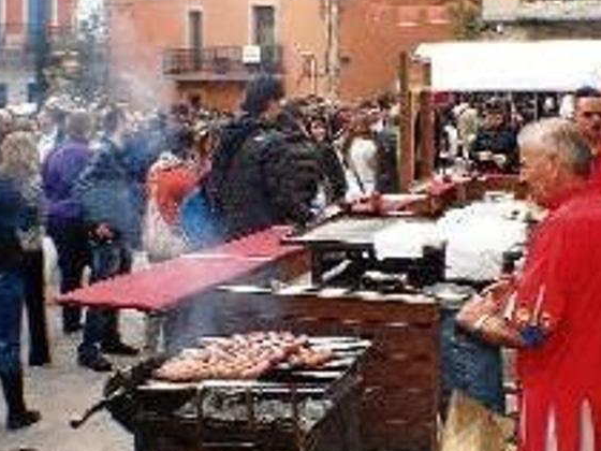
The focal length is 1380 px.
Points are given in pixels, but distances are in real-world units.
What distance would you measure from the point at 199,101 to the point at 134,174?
3877 cm

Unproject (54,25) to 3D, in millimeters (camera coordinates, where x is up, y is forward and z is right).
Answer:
(8030, 55692, -9877)

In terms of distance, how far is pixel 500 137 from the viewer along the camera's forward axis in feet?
52.6

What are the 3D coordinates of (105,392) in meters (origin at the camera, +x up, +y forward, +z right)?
(-0.62, 5.15, -0.73)

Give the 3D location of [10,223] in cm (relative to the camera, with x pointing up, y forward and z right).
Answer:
(1, 799, -167)

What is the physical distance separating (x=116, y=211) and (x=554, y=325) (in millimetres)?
5985

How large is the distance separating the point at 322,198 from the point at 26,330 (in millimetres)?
3066

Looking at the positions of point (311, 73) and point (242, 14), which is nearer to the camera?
point (311, 73)

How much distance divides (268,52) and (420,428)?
4220 cm

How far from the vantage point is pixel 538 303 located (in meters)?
4.50

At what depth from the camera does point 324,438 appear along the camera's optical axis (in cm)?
518

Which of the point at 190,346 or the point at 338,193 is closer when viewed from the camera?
the point at 190,346

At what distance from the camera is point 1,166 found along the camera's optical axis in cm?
819

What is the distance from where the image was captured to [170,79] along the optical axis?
51.2 meters

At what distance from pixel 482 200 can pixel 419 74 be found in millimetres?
14731

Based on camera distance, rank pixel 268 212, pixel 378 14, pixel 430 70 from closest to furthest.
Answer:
pixel 268 212, pixel 430 70, pixel 378 14

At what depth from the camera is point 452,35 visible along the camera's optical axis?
5006 cm

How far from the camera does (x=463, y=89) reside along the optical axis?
73.5ft

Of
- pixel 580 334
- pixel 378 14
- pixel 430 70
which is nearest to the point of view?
pixel 580 334

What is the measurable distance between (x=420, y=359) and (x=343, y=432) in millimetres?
593

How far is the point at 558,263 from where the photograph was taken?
4.47 metres

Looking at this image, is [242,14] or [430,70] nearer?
[430,70]

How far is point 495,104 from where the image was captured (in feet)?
68.2
